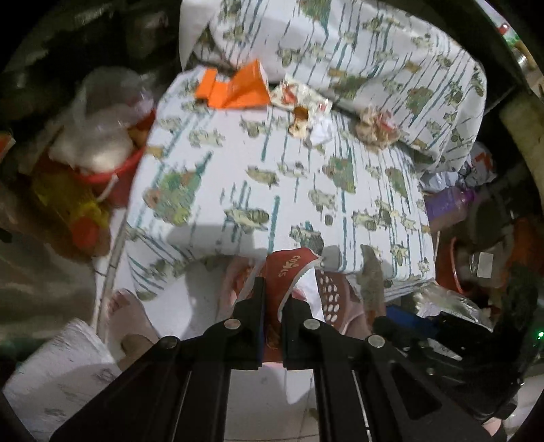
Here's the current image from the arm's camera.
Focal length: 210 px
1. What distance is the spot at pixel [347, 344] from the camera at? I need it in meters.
around 0.069 m
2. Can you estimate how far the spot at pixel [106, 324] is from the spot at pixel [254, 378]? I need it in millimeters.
around 414 mm
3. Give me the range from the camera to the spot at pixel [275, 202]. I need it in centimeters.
around 26.9 cm
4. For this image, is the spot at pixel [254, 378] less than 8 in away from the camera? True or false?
false
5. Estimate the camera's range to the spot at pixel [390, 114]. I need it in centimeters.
around 34.5 cm
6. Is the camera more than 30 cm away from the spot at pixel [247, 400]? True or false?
true
